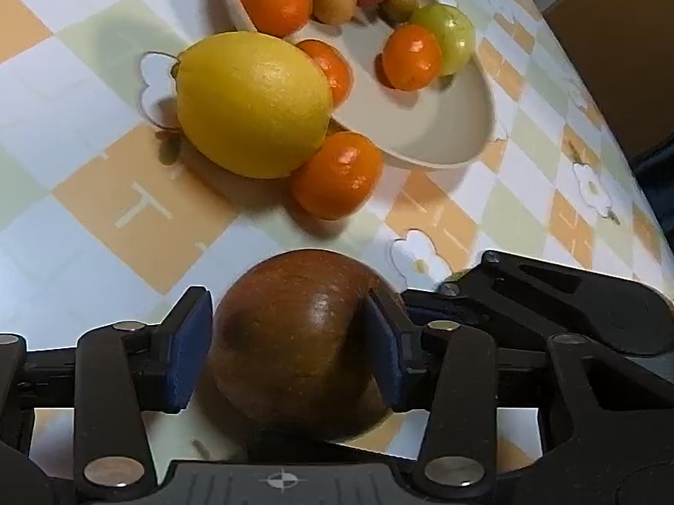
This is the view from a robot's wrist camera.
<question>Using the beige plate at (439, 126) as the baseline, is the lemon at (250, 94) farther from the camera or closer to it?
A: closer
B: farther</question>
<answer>A: closer</answer>
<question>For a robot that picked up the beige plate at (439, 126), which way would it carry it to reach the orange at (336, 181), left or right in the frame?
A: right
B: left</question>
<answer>B: left</answer>
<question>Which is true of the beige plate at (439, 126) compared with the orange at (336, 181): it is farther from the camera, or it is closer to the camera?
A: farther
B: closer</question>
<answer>A: farther</answer>
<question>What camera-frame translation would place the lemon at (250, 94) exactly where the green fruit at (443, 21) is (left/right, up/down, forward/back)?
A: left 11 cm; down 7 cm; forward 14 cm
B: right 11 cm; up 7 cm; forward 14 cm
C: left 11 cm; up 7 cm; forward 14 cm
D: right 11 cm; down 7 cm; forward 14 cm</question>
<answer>B: right 11 cm; up 7 cm; forward 14 cm</answer>
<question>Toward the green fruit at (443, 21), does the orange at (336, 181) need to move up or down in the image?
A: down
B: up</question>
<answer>B: up</answer>
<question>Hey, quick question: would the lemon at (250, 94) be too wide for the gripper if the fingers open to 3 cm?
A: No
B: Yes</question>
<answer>B: Yes</answer>
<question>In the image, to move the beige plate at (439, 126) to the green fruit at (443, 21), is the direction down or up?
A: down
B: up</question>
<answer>B: up</answer>
